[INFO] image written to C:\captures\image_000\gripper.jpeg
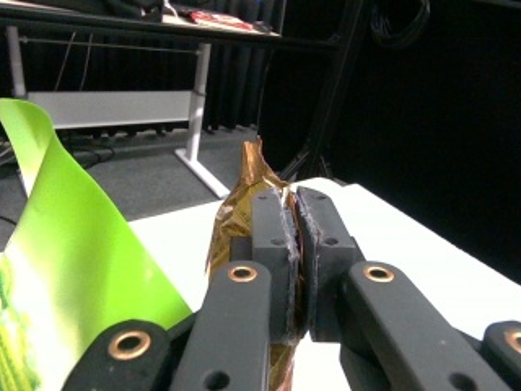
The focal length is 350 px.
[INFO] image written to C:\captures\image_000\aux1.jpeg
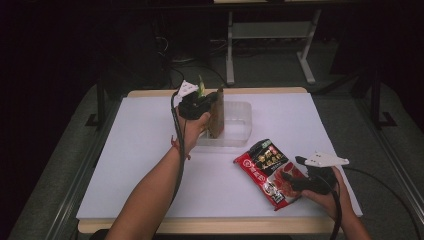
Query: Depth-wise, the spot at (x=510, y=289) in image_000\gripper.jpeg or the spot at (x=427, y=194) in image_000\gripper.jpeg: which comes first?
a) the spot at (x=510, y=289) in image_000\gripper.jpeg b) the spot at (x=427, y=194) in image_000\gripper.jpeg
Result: a) the spot at (x=510, y=289) in image_000\gripper.jpeg
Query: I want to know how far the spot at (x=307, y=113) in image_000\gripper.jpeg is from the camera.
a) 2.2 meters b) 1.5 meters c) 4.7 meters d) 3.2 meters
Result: b) 1.5 meters
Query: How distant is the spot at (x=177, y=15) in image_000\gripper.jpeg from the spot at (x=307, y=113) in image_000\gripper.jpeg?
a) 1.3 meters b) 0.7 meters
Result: b) 0.7 meters
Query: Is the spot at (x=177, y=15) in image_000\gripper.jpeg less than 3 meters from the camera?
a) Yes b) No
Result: a) Yes
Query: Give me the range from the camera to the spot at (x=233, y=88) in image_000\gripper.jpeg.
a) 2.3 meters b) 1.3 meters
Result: a) 2.3 meters
